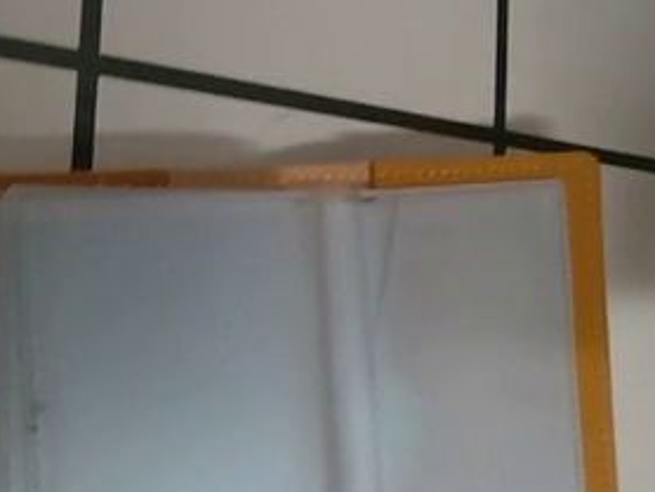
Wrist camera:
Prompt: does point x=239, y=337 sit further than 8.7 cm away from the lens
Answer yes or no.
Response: Yes

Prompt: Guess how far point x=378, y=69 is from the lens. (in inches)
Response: About 8 in from the camera.

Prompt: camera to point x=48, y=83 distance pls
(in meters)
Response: 0.15 m or so.

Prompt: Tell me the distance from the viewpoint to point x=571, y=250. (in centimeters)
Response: Roughly 21 cm.

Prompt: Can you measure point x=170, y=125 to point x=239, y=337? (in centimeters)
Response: Roughly 4 cm.

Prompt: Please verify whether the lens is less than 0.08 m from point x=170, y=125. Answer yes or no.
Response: No

